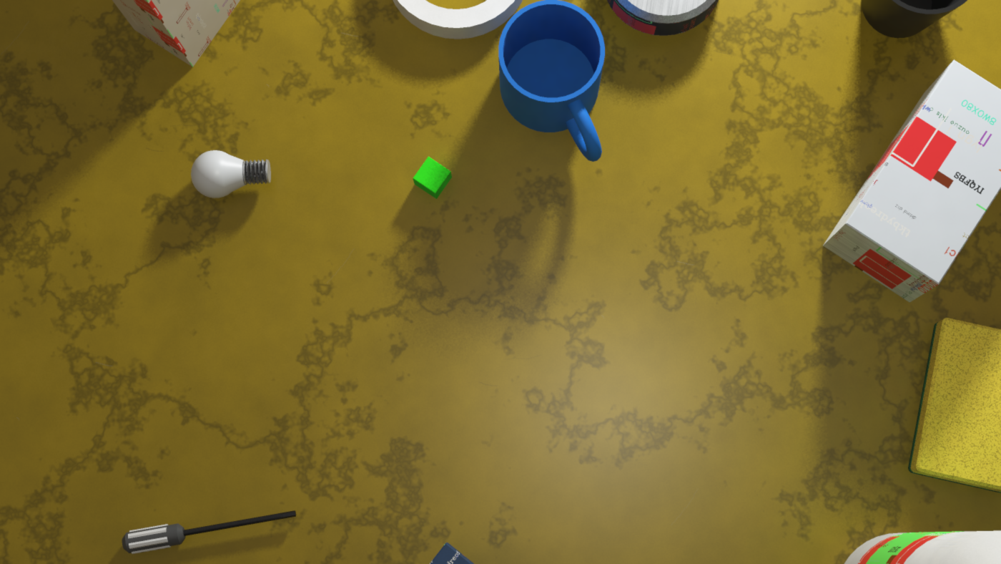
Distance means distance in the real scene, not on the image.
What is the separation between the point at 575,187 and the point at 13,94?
0.399 meters

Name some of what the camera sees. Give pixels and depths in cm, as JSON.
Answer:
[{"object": "mug", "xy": [553, 68], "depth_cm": 108.2}, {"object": "screwdriver", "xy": [179, 533], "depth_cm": 102.3}]

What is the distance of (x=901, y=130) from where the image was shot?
1.053m

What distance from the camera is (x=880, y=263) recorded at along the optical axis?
3.335 ft

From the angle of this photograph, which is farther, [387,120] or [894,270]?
[387,120]

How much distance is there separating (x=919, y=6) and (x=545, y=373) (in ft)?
1.206

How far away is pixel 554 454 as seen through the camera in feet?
3.418

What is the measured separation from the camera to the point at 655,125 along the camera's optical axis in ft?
3.538

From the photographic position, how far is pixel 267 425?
1.047 meters

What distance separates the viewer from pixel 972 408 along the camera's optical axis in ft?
3.345

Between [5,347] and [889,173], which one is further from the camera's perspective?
[5,347]

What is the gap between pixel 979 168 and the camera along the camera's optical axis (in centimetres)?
99.3

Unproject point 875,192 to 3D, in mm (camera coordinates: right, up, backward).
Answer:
(239, 57, -991)

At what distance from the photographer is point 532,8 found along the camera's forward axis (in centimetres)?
101.5

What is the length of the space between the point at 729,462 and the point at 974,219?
224mm

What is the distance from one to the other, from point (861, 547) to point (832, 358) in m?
0.126

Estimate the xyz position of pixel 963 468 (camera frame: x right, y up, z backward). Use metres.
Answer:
(0.302, -0.122, -1.013)
